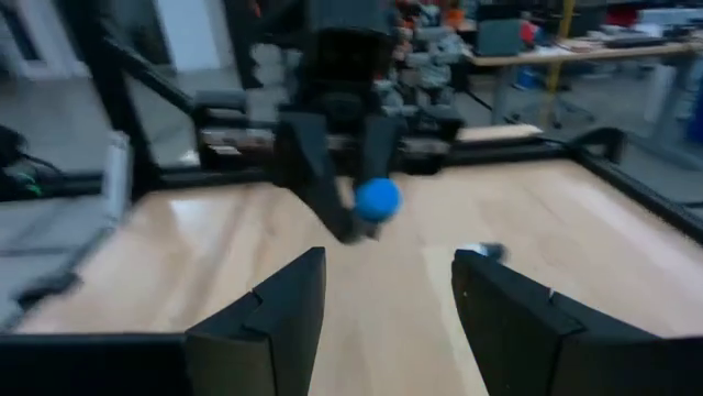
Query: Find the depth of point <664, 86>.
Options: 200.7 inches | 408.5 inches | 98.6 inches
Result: 98.6 inches
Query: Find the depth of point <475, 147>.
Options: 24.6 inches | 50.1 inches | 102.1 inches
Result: 24.6 inches
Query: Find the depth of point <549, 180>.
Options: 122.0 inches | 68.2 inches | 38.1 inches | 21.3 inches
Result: 21.3 inches
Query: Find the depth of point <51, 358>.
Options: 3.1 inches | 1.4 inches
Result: 1.4 inches
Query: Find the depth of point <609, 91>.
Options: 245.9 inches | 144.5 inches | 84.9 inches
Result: 144.5 inches
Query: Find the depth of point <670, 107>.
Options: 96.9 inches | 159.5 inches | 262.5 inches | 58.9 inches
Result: 96.9 inches
